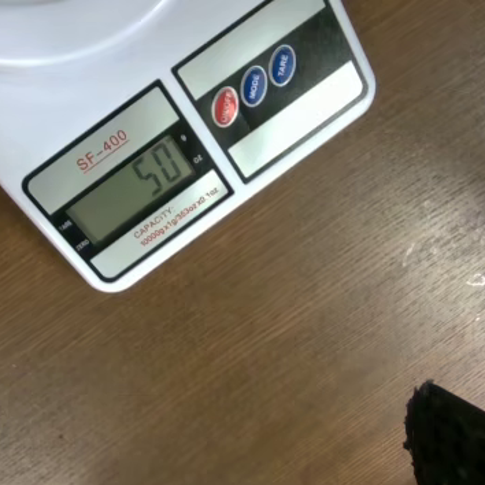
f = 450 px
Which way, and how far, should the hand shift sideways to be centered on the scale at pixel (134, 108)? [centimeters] Left: 2.8 cm.
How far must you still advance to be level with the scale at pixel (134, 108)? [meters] 0.109 m.
